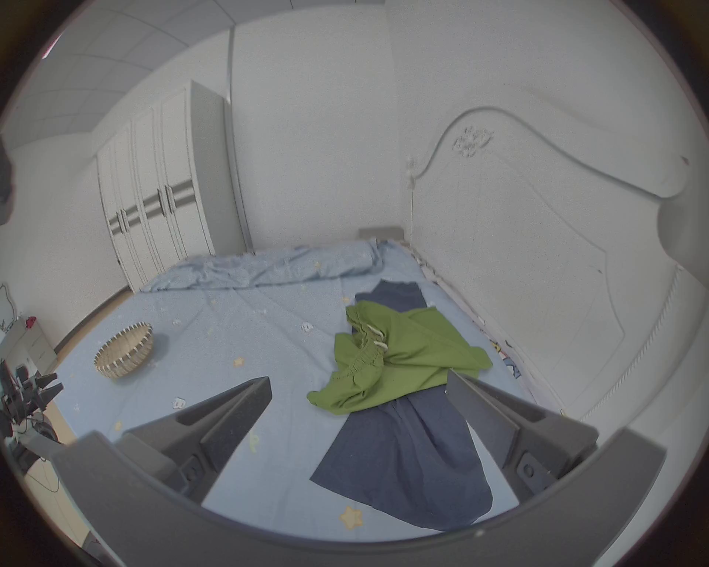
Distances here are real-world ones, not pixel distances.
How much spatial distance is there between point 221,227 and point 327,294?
53.16 inches

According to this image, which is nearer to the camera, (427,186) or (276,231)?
(427,186)

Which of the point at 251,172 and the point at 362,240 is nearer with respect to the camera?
the point at 362,240

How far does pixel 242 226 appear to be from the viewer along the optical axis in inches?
68.46

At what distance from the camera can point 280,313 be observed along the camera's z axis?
661 mm

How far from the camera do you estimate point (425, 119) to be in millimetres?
747

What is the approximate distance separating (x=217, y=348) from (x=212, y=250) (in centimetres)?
121.9

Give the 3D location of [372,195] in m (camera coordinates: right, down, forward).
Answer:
(0.173, -0.823, 1.671)

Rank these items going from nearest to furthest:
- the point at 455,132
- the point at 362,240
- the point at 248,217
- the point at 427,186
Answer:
the point at 455,132 < the point at 427,186 < the point at 362,240 < the point at 248,217

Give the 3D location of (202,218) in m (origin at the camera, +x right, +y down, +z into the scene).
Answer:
(-1.194, -0.513, 1.215)

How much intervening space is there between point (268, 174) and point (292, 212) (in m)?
0.431

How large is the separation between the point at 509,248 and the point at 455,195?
329 millimetres

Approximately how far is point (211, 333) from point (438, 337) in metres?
0.720

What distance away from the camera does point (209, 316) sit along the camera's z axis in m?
0.653

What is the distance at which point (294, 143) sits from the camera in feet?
4.716

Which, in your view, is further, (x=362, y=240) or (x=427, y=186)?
(x=362, y=240)

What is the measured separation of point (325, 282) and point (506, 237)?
0.693 metres

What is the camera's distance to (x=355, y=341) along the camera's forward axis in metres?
0.464

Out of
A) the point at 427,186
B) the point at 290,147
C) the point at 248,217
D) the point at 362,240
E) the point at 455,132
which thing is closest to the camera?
the point at 455,132

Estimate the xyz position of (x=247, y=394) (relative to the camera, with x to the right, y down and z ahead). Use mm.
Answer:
(-44, 45, 66)

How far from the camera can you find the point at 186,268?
0.999 m

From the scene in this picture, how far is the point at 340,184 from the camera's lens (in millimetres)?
1625

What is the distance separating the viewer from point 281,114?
51.25 inches
